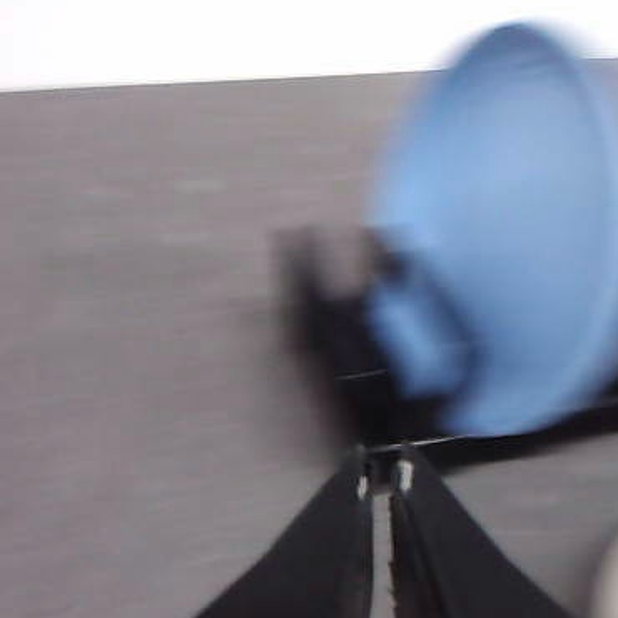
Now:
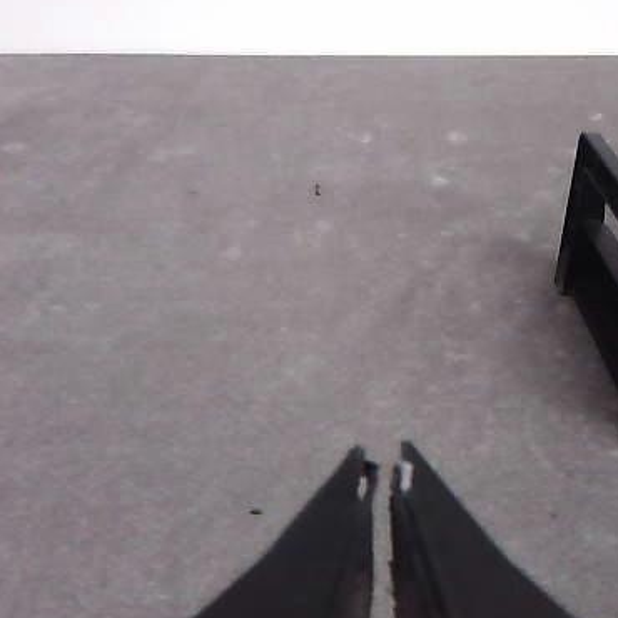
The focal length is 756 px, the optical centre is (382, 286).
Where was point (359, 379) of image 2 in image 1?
[114, 471]
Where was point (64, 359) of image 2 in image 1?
out of view
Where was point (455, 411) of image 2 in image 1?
[200, 486]
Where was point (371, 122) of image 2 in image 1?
[107, 173]
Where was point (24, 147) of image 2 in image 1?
out of view
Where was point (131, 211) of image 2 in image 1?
out of view
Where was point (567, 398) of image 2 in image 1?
[293, 453]
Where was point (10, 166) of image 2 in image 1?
out of view
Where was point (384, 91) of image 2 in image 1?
[119, 131]
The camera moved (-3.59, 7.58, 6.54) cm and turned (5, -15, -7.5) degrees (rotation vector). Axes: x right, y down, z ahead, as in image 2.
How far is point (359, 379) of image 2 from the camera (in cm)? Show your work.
Same point in image 1: (114, 471)
Lens distortion: small
Corrected for the turn = (114, 471) rotated by (-5, 15, 7.5) degrees = (293, 506)
Parallax in y = 506 − 379 = 127 px
Pixels from centre = 506 − 286 = 220 px
Depth = (focal length × move down − pixels from centre × move ahead) / parallax = (756 × 7.58 − 220 × 6.54) / 127 = (5730.48 − 1438.8) / 127 = 4291.68 / 127 = 33.8 cm
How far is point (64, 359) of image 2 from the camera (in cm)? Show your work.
Same point in image 1: out of view, so can't triangulate
Estimated depth ≈ 34.8 cm
